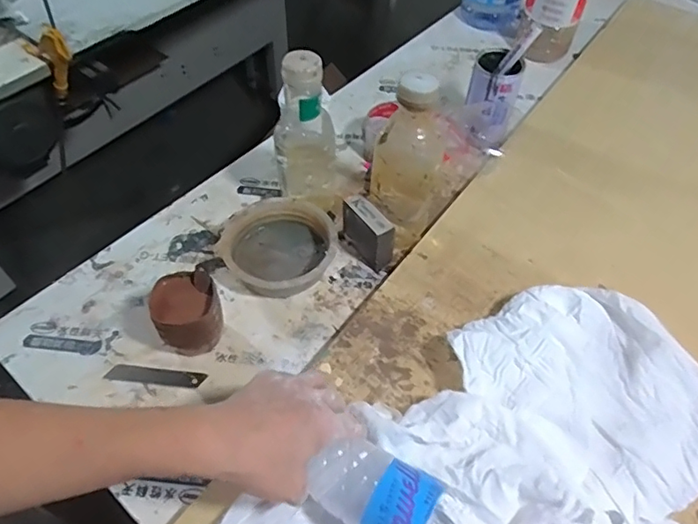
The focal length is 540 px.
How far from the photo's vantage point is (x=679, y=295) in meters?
0.616

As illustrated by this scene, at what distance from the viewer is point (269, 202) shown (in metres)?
0.653

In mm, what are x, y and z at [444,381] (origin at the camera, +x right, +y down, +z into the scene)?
(96, 120, 540)

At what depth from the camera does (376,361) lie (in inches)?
21.67

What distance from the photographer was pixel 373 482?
413mm

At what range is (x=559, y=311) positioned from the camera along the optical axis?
0.556 metres

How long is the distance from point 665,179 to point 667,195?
3.2cm

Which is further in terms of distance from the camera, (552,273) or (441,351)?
(552,273)

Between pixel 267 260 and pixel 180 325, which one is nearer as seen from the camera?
pixel 180 325

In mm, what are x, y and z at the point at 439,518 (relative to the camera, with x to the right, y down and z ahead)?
(72, 205, 431)

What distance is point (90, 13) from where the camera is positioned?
905mm

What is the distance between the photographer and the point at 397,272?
2.024 ft

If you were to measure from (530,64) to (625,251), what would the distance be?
1.316 feet

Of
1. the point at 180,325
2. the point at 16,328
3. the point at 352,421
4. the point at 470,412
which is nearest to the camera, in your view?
the point at 352,421

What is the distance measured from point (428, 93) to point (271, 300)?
0.279 m

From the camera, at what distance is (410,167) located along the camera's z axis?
1.839 feet

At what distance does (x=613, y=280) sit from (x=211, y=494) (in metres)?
0.491

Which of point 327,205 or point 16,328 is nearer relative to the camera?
point 16,328

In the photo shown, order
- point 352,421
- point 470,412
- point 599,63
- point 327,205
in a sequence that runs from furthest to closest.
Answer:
point 599,63 > point 327,205 > point 470,412 > point 352,421

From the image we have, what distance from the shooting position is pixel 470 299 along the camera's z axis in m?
0.596

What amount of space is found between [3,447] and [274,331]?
0.297 m

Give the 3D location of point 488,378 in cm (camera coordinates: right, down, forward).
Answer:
(13.2, 11.0, 50.9)

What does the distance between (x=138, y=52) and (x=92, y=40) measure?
52.8 cm
